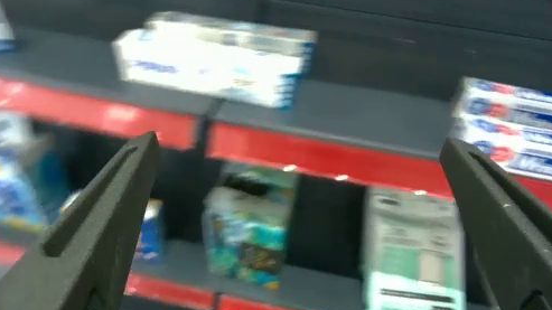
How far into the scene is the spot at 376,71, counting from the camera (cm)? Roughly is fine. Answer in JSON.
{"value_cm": 57}
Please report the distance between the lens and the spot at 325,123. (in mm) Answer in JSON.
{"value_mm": 447}
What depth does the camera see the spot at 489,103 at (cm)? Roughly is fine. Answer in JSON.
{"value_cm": 46}
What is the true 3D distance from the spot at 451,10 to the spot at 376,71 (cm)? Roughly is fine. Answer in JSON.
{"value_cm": 16}
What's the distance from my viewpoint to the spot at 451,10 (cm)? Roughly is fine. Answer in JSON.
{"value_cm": 59}
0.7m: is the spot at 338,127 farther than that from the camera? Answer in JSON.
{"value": false}
